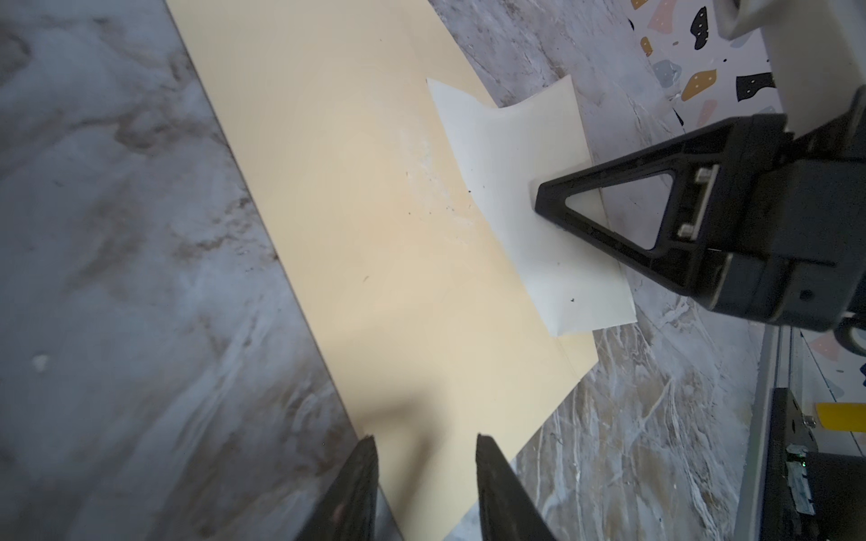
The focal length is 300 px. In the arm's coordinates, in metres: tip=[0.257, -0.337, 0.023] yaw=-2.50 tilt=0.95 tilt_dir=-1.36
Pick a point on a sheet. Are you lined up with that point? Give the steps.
Sheet: at (446, 361)
Spot straight below the gripper: (406, 456)
Error right in the image ≈ 0.017 m
Error up in the image ≈ 0.031 m
Image right, in the arm's axes = (cos(yaw), sin(yaw)) = (cos(-2.50), sin(-2.50)) = (-0.801, -0.598)
Image up, in the arm's axes = (-sin(yaw), cos(yaw)) = (0.598, -0.801)
Move = error right × image right + error up × image up = 0.017 × (-0.801, -0.598) + 0.031 × (0.598, -0.801) = (0.005, -0.035) m
New position = tip + move = (0.257, -0.337) + (0.005, -0.035) = (0.262, -0.372) m
Distance to move = √(0.005² + (-0.035)²) = 0.035 m
Lined up (within 0.02 m)? 0.035 ≥ 0.02, so no
